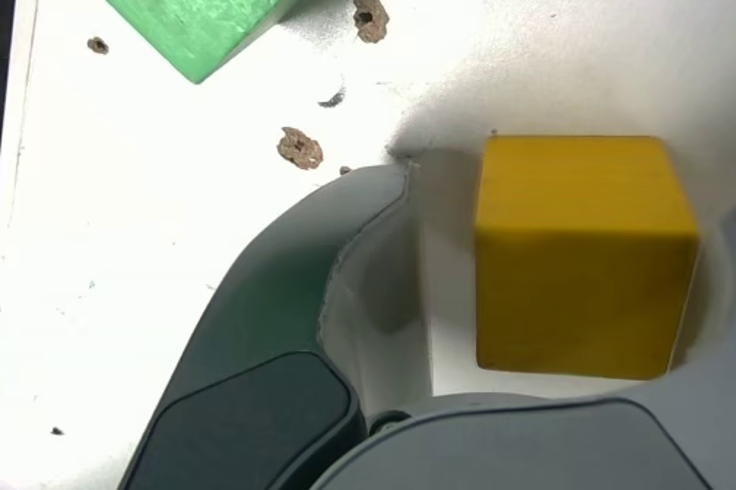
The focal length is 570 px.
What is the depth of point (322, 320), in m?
0.080
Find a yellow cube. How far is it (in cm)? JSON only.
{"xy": [586, 232], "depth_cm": 10.0}
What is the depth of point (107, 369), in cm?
22.0
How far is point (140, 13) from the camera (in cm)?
9.3
